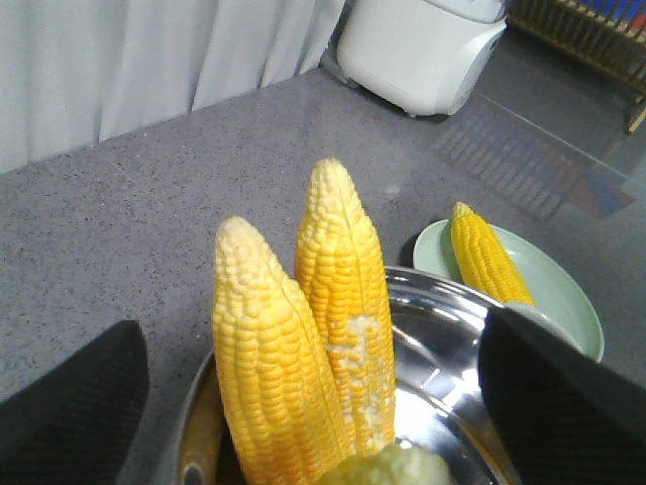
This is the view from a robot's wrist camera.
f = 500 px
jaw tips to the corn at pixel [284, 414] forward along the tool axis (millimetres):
49
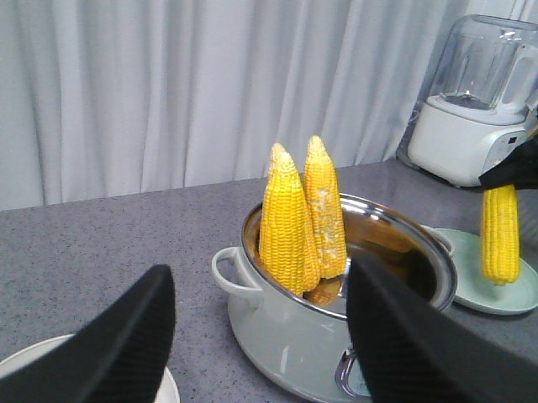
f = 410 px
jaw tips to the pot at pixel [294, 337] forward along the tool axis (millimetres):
210
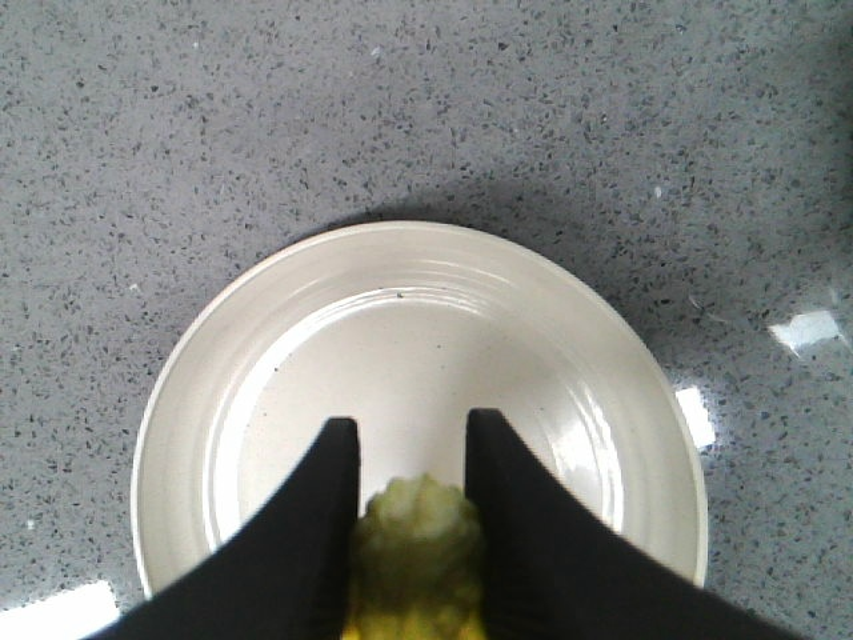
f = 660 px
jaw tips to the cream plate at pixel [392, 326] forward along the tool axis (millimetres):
126
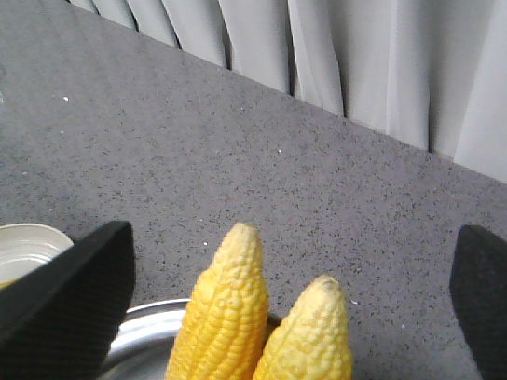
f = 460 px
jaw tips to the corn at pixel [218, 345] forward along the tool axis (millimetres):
75
